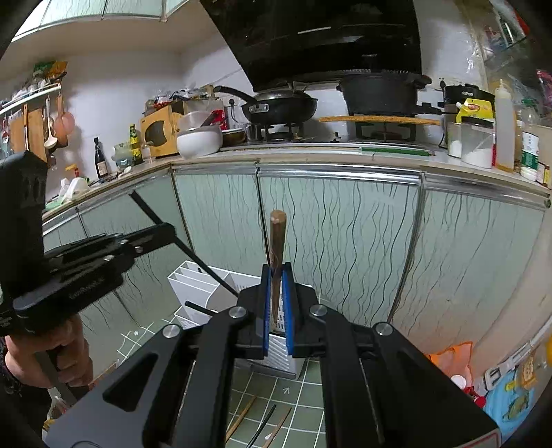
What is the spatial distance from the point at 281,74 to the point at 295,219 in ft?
2.658

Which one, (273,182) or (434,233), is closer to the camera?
(434,233)

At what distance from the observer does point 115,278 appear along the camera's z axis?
0.313 ft

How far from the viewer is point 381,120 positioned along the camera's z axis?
526 millimetres

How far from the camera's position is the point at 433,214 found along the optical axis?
38.7 centimetres

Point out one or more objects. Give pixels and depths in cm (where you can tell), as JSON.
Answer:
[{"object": "green tiled mat", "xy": [304, 396], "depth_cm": 27.3}, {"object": "brown wooden chopstick", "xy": [277, 241]}]

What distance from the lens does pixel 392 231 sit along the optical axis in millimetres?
474

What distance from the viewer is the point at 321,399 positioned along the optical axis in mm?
262

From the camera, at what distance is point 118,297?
651 mm

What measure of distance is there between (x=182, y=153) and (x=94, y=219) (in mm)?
427

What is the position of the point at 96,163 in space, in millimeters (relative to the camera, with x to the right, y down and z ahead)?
(-1034, -332, 880)

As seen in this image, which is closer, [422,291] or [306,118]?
[422,291]

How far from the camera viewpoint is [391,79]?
48.0cm

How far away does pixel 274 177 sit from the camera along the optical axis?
1.949 feet

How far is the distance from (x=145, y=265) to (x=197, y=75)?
52.42 inches

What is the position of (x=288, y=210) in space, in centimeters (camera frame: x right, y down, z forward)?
(4.2, -3.0, 61.4)

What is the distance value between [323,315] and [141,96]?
5.172 feet

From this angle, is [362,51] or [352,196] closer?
[352,196]
